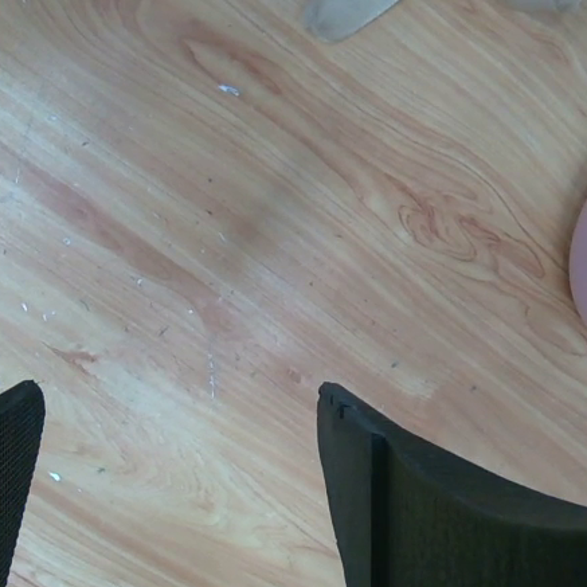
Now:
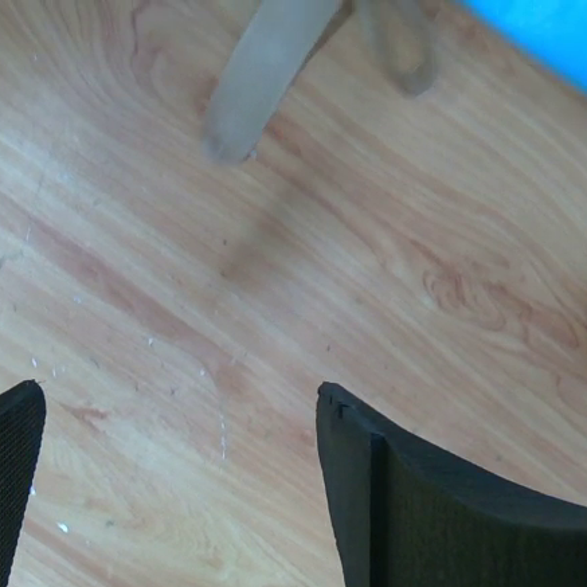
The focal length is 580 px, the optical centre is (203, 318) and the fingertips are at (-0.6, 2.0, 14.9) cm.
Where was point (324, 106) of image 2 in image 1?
[301, 45]
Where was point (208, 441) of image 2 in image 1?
[197, 380]
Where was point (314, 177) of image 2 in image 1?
[294, 115]
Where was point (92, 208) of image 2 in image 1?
[80, 149]
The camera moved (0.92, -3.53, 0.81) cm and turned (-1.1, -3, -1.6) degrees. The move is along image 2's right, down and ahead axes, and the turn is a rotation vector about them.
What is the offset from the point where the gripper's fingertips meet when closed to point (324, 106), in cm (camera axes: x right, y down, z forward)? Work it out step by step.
In image 1: (301, 45)
Lens distortion: small
Corrected for the turn = (301, 45) rotated by (1.1, 3, 1.6) degrees = (342, 32)
Parallax in y = 32 - 106 = -74 px
Pixels from centre = 32 - 318 = -286 px
Depth = (focal length × move down - pixels from centre × move ahead) / parallax = (580 × (-3.53) - (-286) × 0.81) / (-74) = (-2047.4 - (-231.66)) / (-74) = -1815.74 / (-74) = 24.5 cm
Right of the camera = (x - centre x) × depth / focal length = (324 - 203) × 24.5 / 580 = 5.1 cm
Down from the camera = (y - centre y) × depth / focal length = (106 - 318) × 24.5 / 580 = -9.0 cm
Offset = (right, down, depth) - fingertips = (5.1, -9.0, 24.5) - (-0.6, 2.0, 14.9) = (5.7, -11.0, 9.6) cm
Would closing now pinch that exact spot? no
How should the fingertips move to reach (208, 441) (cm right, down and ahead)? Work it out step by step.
In image 1: (197, 380)
Lens distortion: small
Corrected for the turn = (197, 380) rotated by (1.1, 3, 1.6) degrees = (226, 369)
Parallax in y = 369 - 441 = -72 px
Pixels from centre = 369 - 318 = 51 px
Depth = (focal length × move down - pixels from centre × move ahead) / parallax = (580 × (-3.53) - 51 × 0.81) / (-72) = (-2047.4 - 41.31) / (-72) = -2088.71 / (-72) = 29.0 cm
Right of the camera = (x - centre x) × depth / focal length = (208 - 203) × 29.0 / 580 = 0.2 cm
Down from the camera = (y - centre y) × depth / focal length = (441 - 318) × 29.0 / 580 = 6.2 cm
Offset = (right, down, depth) - fingertips = (0.2, 6.2, 29.0) - (-0.6, 2.0, 14.9) = (0.8, 4.2, 14.1) cm
Would closing now pinch that exact spot? no
